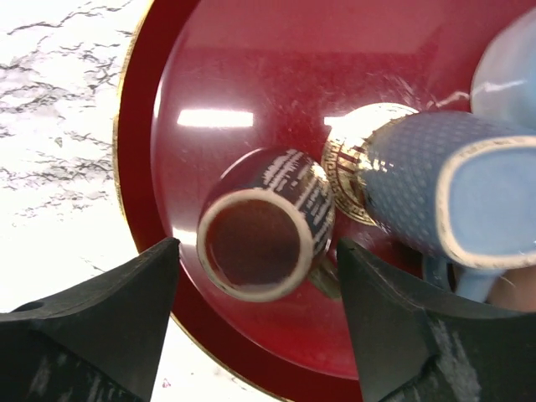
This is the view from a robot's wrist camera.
So how far away from us is the dark printed mug near column 264, row 239 in this picture? Use mm. Just the number.
=> 113
So how far away from us is the red plate near column 252, row 75 in this picture? Use mm. Just the number.
=> 189
So how far away from us is the blue dotted mug near column 435, row 188 in this picture? Use mm. Just the number.
=> 104
Check whether the blue dotted mug near column 435, row 188 lies right of the TCP. (Y/N)
=> Y
How far apart sideways are the gripper tips and the dark printed mug near column 264, row 239, and in what direction? Use mm.
=> 4 to the right
